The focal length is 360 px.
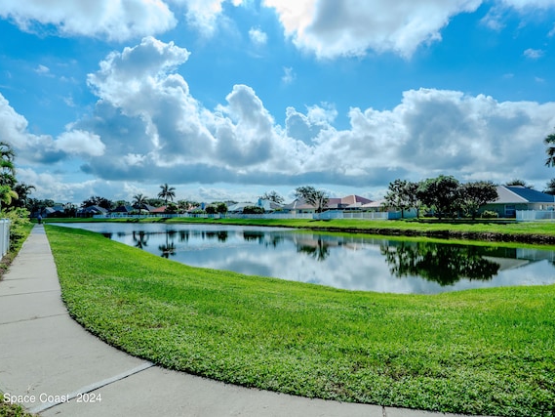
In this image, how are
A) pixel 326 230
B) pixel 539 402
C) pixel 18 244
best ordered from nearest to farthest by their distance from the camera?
pixel 539 402 < pixel 18 244 < pixel 326 230

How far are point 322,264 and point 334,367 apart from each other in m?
14.1

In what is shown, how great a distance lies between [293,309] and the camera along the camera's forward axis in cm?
652

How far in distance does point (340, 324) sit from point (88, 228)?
2055 inches

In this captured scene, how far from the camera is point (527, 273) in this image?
1462 cm

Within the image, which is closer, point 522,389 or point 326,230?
point 522,389

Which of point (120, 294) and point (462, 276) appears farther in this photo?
point (462, 276)

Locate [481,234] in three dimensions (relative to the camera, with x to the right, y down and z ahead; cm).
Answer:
(1701, 221, 3029)

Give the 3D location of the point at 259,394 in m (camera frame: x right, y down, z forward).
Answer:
(-0.17, 1.77, 3.46)

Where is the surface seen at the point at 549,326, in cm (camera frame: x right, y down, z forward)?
(393, 171, 525)

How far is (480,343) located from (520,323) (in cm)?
135

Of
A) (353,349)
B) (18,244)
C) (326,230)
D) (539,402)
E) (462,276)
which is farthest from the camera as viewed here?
(326,230)

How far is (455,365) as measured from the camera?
13.1ft

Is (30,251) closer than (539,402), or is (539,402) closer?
(539,402)

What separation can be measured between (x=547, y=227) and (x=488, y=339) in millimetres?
31510

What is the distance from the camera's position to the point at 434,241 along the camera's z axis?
97.2 feet

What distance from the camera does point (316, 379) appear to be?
365cm

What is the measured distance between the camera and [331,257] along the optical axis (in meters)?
20.7

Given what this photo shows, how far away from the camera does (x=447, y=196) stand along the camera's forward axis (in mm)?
47875

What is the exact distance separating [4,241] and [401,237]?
99.8ft

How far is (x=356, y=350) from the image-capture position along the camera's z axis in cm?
438

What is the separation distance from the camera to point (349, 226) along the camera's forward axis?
45474mm

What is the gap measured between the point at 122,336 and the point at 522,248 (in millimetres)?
26437
